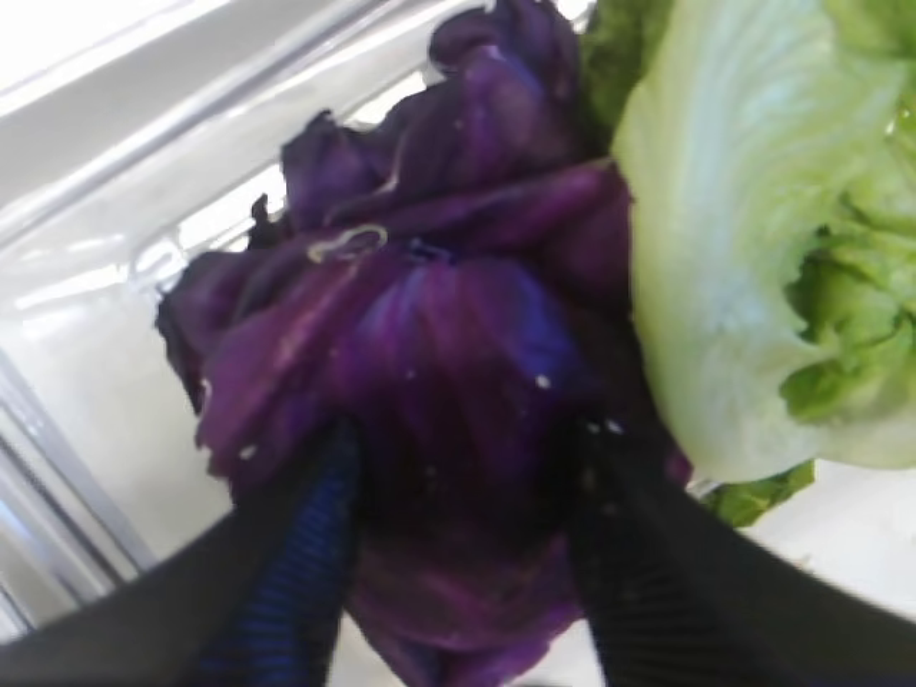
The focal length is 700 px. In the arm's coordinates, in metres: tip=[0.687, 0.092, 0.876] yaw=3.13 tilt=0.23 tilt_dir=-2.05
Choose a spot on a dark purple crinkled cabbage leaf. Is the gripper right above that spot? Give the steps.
Dark purple crinkled cabbage leaf: pixel (431, 372)
Spot straight below the gripper: (465, 472)
Gap right in the picture ≈ -0.007 m
Gap up in the picture ≈ 0.022 m
Picture right, in the arm's axes = (cos(yaw), sin(yaw)) = (cos(3.13), sin(3.13)) = (-1.000, 0.012)
Picture up, in the arm's axes = (-sin(yaw), cos(yaw)) = (-0.012, -1.000)
Move = gap right × picture right + gap up × picture up = -0.007 × (-1.000, 0.012) + 0.022 × (-0.012, -1.000) = (0.007, -0.022) m
New position = tip + move = (0.687, 0.092) + (0.007, -0.022) = (0.694, 0.070) m
Length of the move = √(0.007² + (-0.022)²) = 0.023 m
Lined up (within 0.02 m)? 0.023 ≥ 0.02, so no
